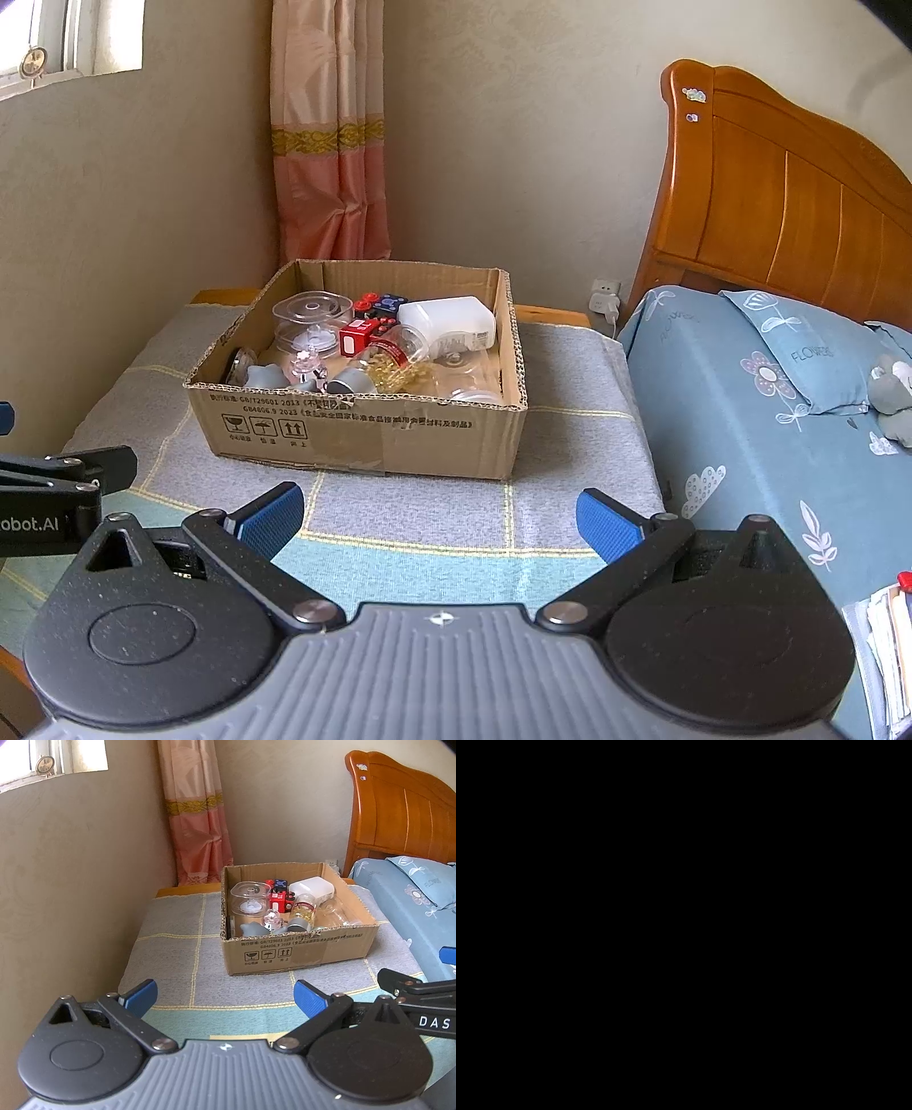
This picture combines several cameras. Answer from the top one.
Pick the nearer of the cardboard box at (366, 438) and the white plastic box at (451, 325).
Between the cardboard box at (366, 438) and the white plastic box at (451, 325), the one that comes first in depth is the cardboard box.

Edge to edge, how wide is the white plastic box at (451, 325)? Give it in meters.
The real width of the white plastic box at (451, 325) is roughly 0.079 meters.

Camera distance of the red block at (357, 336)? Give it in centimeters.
The estimated depth of the red block at (357, 336) from the camera is 39.6 centimeters.

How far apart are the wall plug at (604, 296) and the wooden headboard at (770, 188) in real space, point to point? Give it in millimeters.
The distance separating the wall plug at (604, 296) and the wooden headboard at (770, 188) is roughly 612 millimeters.

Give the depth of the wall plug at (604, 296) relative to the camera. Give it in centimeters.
The estimated depth of the wall plug at (604, 296) from the camera is 118.2 centimeters.

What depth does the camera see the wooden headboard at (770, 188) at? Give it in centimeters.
Along the camera's viewing axis, the wooden headboard at (770, 188) is 76.3 centimeters out.

